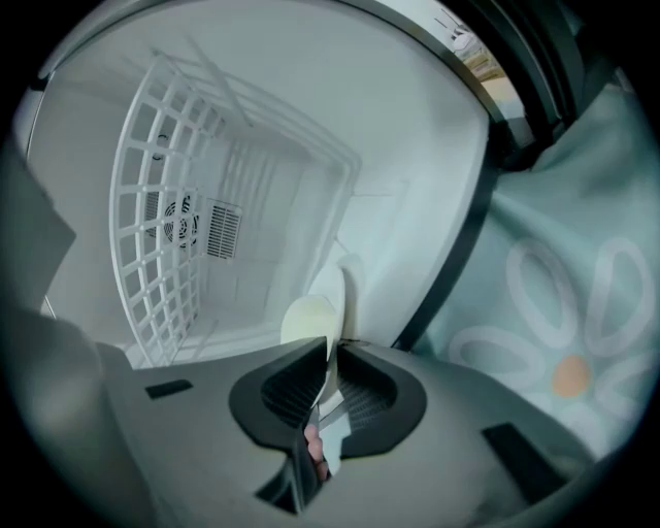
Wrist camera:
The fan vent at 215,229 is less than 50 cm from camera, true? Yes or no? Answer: Yes.
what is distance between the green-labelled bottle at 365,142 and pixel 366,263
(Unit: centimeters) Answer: The camera can't see the green-labelled bottle from here.
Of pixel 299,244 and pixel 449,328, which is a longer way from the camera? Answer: Pixel 299,244.
